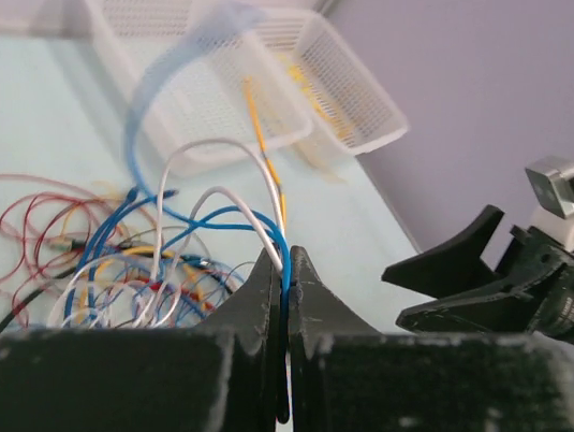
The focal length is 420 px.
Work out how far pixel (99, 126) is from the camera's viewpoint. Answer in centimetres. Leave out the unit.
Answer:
60.1
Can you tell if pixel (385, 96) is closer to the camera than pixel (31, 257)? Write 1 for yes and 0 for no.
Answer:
0
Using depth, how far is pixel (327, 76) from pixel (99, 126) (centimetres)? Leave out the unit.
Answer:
53.2
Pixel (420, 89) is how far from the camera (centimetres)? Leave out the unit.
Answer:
84.7
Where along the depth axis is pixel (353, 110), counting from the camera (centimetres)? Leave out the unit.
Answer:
92.7
